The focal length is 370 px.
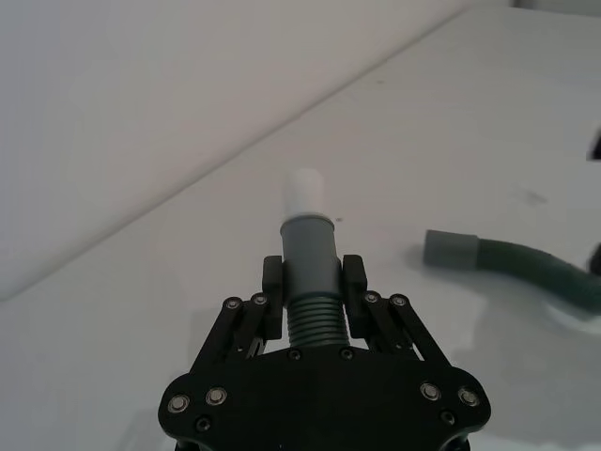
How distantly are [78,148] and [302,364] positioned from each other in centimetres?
26.6

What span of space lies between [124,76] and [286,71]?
178 millimetres

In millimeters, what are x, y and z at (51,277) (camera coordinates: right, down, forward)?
(-209, 43, 308)

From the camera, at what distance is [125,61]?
27.4 centimetres

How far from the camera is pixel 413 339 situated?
0.13 m

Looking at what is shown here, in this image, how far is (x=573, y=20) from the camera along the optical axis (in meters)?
0.50

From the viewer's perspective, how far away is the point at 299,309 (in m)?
0.15

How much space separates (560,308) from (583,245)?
0.192ft

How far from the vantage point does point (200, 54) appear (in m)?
0.32

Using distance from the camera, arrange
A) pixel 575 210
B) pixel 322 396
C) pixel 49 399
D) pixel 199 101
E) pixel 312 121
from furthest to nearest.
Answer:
pixel 312 121 > pixel 199 101 > pixel 575 210 > pixel 49 399 > pixel 322 396

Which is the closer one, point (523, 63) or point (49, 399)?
point (49, 399)

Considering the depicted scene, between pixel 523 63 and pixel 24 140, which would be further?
pixel 523 63

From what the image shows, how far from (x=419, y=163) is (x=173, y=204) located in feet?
0.79

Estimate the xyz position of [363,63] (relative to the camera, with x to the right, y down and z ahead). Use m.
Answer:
(0.086, -0.218, 0.490)

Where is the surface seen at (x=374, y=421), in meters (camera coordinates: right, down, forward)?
(0.018, 0.046, 0.088)

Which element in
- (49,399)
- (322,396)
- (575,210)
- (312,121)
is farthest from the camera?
(312,121)

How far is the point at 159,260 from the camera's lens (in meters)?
0.31

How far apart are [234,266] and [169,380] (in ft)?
0.31

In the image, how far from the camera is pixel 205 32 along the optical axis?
1.009 feet

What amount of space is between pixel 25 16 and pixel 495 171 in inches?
14.32

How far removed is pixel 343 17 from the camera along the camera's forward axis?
0.42 m

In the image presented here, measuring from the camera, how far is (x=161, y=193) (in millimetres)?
363
